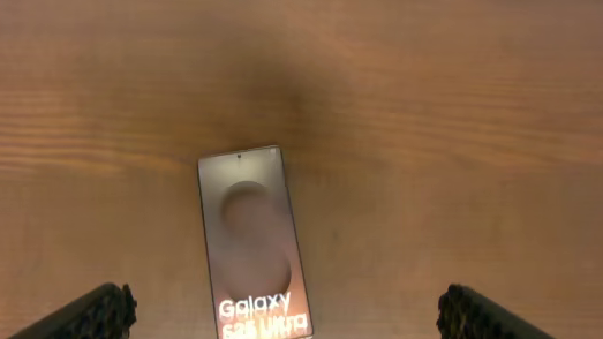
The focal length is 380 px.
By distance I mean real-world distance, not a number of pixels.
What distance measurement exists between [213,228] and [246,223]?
27 mm

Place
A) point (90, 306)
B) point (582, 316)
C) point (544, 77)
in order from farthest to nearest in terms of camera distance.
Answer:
point (544, 77) → point (582, 316) → point (90, 306)

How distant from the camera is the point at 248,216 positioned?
318 mm

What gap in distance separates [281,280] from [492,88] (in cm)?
28.6

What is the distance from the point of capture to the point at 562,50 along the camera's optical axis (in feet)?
1.351

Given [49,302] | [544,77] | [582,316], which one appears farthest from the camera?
[544,77]

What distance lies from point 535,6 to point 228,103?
1.180ft

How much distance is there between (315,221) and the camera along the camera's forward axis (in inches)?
12.97

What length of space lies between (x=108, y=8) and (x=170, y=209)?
22.3cm

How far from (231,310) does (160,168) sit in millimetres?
138

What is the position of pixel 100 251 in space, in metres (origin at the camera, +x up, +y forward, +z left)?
(-0.069, 0.304, 0.167)

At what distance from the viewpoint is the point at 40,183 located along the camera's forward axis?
316 mm

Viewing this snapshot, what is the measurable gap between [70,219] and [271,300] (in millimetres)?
184

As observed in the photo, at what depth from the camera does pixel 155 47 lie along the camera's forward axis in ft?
1.204

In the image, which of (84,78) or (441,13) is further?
(441,13)

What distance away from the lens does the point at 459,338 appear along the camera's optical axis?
0.091 m

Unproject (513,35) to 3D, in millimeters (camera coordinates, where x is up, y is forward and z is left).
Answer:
(145, 412, -229)

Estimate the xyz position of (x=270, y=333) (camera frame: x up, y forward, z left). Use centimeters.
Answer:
(-12.8, 28.8, 2.4)

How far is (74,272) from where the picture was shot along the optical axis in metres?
0.297

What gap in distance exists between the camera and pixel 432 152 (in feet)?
1.181

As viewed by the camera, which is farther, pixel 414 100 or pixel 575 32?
pixel 575 32

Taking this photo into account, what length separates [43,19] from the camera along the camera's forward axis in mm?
365
